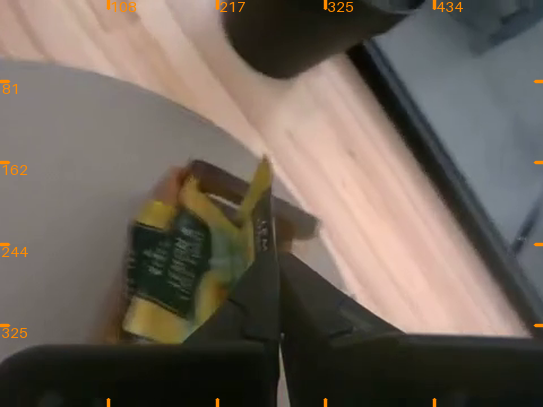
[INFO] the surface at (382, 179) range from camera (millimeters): 314
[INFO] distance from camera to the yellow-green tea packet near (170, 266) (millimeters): 137
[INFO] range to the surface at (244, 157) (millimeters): 245
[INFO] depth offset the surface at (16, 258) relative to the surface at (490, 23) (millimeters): -2357
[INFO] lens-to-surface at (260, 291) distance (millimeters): 78
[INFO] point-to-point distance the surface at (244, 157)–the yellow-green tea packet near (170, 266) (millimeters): 122
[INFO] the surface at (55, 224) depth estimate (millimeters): 176
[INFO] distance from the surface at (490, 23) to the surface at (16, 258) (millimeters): 3070
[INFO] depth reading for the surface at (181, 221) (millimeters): 144
